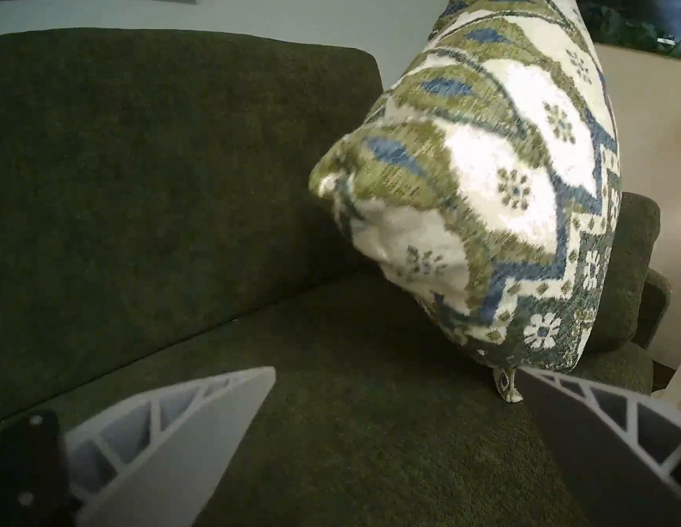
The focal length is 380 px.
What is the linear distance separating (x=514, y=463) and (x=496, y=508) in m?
0.06

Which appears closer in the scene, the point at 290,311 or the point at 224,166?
the point at 224,166

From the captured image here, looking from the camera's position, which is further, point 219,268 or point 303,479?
point 219,268

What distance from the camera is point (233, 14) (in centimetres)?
87.1

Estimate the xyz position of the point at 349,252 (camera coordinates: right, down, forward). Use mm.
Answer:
(16, -22, 743)

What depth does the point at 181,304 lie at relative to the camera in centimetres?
52.6

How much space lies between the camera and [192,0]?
2.610ft

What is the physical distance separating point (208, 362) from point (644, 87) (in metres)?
1.59

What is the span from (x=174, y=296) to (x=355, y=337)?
256 millimetres

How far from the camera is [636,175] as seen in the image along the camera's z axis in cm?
122.3

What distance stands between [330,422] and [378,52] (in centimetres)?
122.3

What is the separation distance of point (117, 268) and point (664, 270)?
1.69 meters

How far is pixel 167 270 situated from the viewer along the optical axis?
1.660 feet

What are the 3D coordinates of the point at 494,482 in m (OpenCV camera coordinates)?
(0.152, 0.223, 0.348)

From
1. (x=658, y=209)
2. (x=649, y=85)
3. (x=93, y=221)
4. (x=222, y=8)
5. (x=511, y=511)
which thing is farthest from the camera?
(x=649, y=85)

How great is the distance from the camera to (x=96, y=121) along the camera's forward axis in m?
0.44

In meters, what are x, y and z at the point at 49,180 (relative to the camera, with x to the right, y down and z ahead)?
(-0.328, -0.093, 0.406)

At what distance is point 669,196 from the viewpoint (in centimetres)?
115.4

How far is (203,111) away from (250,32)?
53.1 centimetres

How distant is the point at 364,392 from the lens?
1.487 ft

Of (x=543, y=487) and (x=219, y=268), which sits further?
(x=219, y=268)

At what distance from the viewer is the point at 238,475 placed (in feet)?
1.15

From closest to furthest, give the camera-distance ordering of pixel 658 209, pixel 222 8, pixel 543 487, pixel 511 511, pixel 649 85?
1. pixel 511 511
2. pixel 543 487
3. pixel 658 209
4. pixel 222 8
5. pixel 649 85
